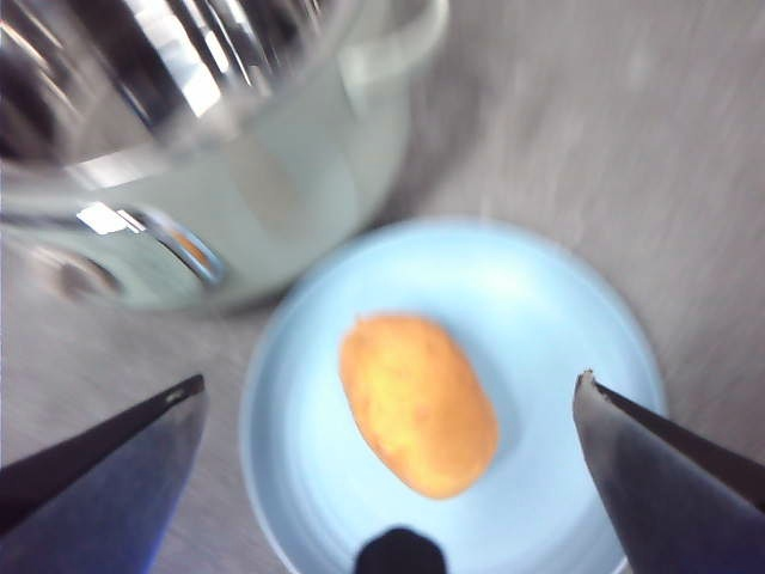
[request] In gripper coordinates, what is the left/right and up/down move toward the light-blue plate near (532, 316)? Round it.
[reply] To line the gripper up with the light-blue plate near (532, 316) in its own frame, it should move 3 inches right and 2 inches down.
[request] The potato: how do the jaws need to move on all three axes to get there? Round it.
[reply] Should be 1 inch right, 2 inches down and 3 inches forward.
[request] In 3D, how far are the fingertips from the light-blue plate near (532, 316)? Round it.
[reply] The fingertips are 7 inches from the light-blue plate.
